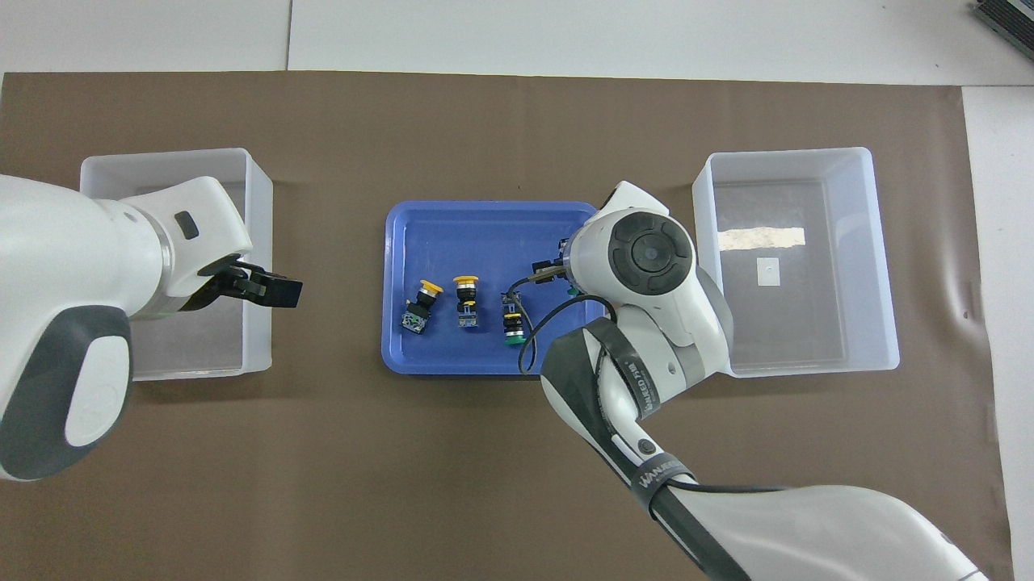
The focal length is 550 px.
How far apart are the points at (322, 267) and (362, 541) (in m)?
0.423
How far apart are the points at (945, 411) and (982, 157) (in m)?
0.428
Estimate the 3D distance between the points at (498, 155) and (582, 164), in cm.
13.9
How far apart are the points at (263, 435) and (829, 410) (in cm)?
86.8
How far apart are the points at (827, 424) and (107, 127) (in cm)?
126.1
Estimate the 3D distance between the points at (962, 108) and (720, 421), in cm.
67.2
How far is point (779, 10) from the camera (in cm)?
95.9
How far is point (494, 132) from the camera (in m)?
0.921
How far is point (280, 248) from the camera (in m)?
0.879
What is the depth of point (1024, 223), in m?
0.896
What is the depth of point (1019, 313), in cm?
88.6
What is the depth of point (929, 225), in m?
0.893
